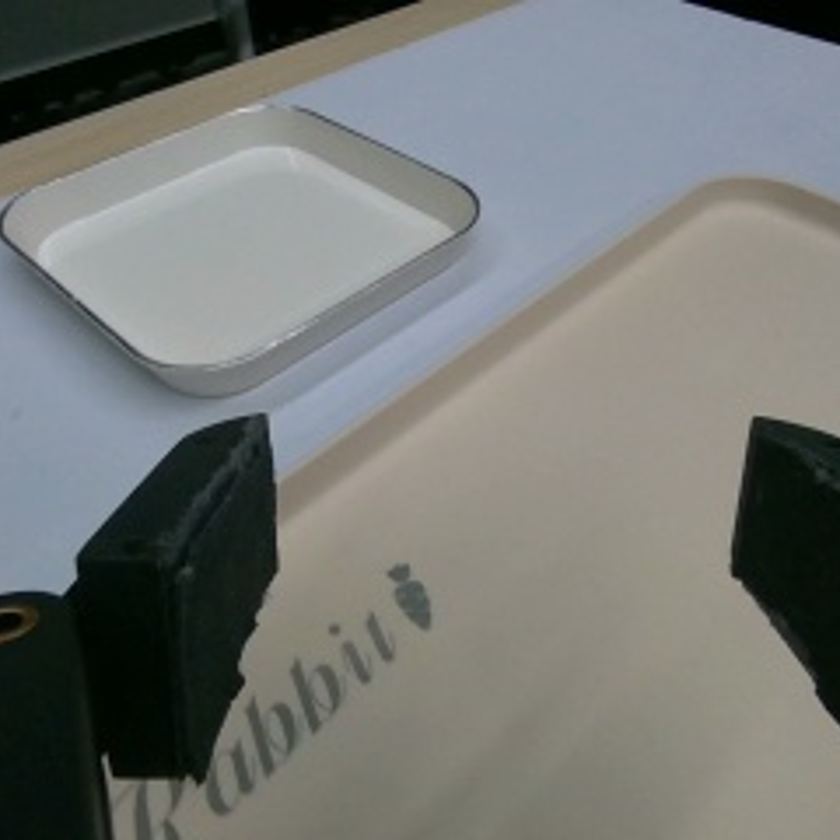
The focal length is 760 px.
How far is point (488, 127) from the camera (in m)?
0.400
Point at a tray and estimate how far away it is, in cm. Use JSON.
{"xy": [225, 243], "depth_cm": 32.5}
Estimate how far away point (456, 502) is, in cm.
22.7
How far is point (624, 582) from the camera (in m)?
0.209
